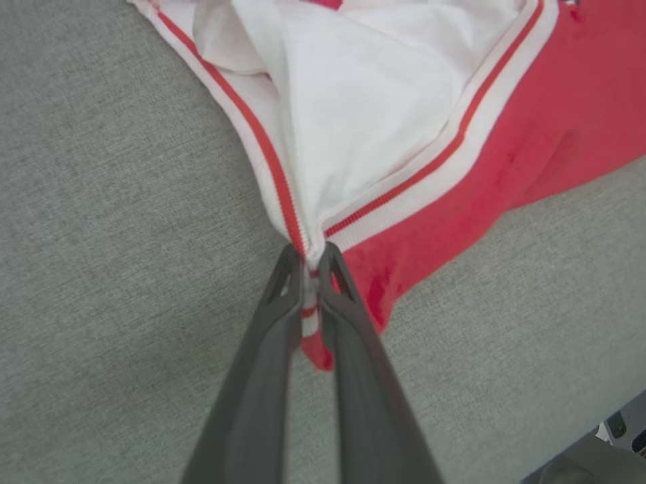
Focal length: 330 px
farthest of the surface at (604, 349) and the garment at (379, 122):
the surface at (604, 349)
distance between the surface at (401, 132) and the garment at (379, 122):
1.1cm
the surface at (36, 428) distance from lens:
12.2cm
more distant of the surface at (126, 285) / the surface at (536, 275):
the surface at (536, 275)
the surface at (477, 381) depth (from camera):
16.4cm
